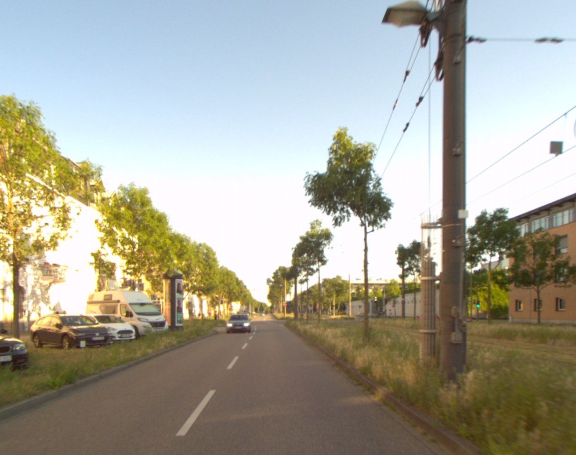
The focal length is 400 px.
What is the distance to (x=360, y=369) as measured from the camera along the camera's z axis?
9.04m

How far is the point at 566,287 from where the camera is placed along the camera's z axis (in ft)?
133

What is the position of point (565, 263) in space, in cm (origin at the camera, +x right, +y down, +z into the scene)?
(2625, 363, 3974)

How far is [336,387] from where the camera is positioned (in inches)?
332

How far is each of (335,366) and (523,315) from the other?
5121 cm

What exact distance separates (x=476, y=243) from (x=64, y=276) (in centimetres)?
3095

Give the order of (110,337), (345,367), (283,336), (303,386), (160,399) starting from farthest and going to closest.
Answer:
(283,336) > (110,337) > (345,367) > (303,386) > (160,399)

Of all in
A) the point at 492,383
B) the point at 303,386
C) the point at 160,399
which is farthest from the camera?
the point at 303,386

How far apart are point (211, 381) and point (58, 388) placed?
3344mm

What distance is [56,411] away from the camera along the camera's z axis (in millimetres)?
6500

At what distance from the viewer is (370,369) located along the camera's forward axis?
889cm

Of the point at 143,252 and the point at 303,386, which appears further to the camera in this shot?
the point at 143,252

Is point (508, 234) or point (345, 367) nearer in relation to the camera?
point (345, 367)

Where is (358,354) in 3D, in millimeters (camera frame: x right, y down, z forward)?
(1848, 3334, 10197)

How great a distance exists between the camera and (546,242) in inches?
1598

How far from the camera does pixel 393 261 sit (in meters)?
45.0

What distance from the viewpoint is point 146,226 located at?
28.2 m

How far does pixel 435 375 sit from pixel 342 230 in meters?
9.37

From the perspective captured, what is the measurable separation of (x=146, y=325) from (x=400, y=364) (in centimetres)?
1540

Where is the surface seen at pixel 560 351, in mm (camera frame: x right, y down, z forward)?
(10523, 4805, 15419)

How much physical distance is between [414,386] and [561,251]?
135 feet

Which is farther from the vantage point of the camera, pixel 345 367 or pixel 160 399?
pixel 345 367

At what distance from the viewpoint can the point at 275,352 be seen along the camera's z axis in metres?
15.2
